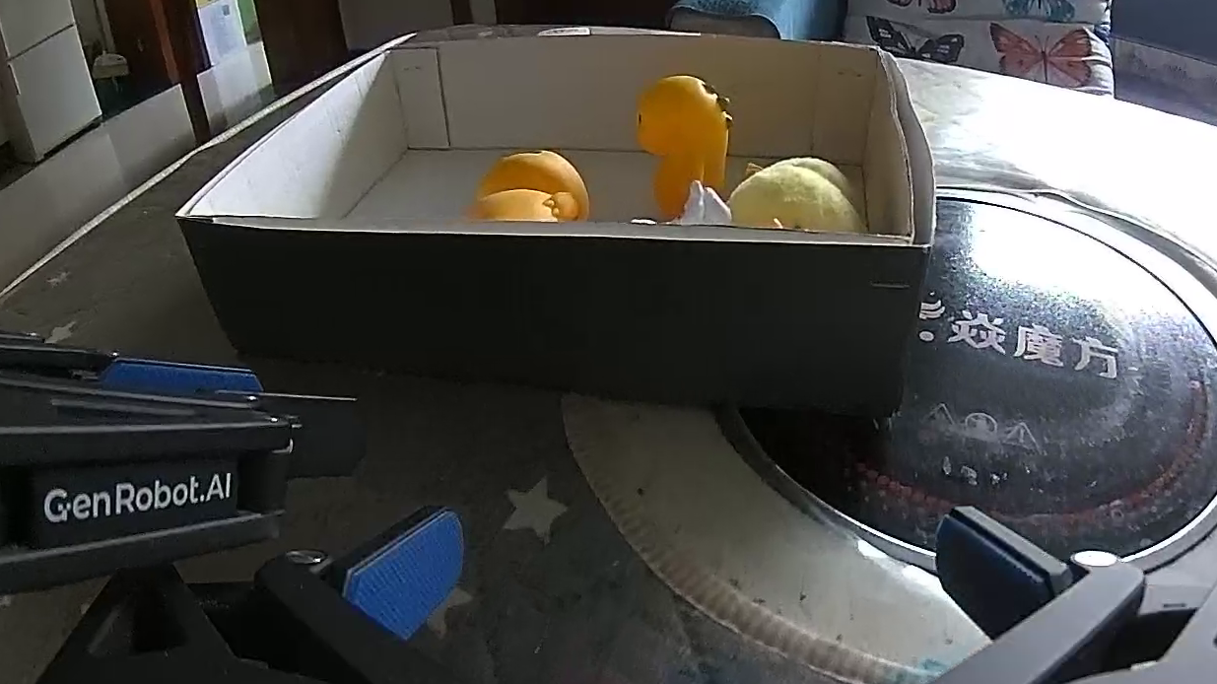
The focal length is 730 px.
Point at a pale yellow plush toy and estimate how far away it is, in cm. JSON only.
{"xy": [799, 193], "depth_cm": 24.2}
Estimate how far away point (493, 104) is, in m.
0.385
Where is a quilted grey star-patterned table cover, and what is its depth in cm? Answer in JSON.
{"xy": [559, 620], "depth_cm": 18.6}
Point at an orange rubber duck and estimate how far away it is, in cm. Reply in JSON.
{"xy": [685, 126], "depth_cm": 28.7}
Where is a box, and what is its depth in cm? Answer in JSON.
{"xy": [334, 242], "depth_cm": 22.0}
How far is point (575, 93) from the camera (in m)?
0.375
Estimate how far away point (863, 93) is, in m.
0.348
